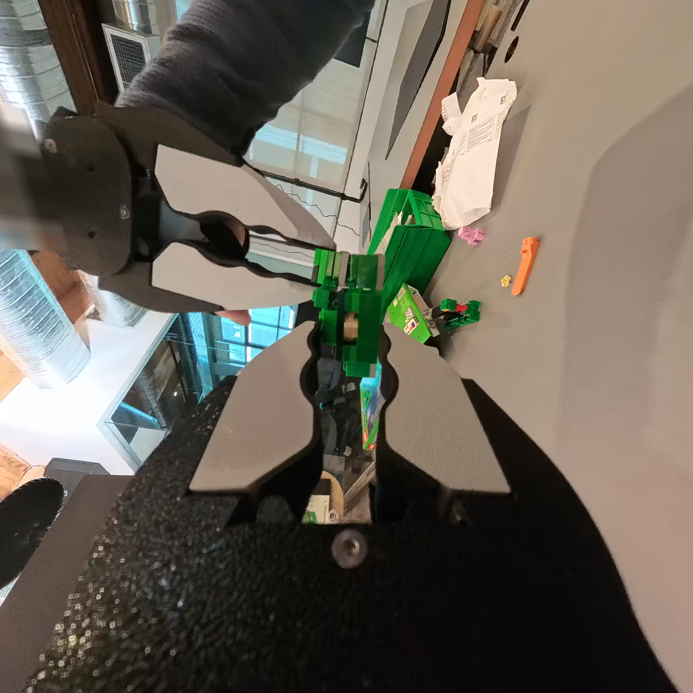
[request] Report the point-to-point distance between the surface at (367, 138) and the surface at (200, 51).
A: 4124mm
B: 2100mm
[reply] A
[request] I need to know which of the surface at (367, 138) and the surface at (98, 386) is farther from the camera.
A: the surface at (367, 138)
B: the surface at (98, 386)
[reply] A
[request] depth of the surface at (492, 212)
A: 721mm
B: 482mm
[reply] B
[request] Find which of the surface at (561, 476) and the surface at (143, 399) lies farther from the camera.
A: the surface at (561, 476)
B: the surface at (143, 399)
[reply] B
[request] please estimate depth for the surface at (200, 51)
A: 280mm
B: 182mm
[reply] B
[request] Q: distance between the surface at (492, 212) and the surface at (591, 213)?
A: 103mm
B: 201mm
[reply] B
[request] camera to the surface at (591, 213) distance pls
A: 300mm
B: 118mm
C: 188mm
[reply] A
